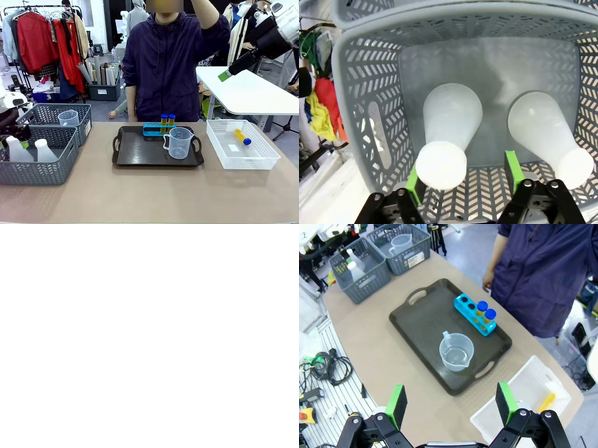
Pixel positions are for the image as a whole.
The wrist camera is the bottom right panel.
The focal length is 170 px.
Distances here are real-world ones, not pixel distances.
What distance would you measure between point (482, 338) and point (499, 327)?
72mm

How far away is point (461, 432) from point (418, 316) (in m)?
0.44

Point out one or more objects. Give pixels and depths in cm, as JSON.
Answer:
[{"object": "table", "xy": [383, 345], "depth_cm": 60.0}]

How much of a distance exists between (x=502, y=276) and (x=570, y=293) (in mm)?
290

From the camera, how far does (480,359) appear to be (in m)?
0.57

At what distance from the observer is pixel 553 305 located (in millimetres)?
528

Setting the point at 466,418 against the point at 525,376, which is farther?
the point at 525,376

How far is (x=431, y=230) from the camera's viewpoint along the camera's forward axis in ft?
4.18

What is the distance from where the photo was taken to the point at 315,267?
194.6cm

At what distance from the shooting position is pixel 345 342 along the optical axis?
61.1 centimetres

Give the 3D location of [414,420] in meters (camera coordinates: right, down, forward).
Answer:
(-0.113, 0.265, 0.501)

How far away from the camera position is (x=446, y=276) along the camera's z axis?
0.71 meters

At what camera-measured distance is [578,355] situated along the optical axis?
1.36 m

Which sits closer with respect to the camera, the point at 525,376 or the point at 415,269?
the point at 525,376

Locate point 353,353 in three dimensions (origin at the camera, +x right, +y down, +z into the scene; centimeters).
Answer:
(-37.4, 5.4, 59.3)

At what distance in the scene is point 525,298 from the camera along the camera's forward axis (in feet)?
1.95

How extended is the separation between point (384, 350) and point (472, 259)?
5.952 feet

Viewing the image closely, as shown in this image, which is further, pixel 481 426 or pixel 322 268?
pixel 322 268
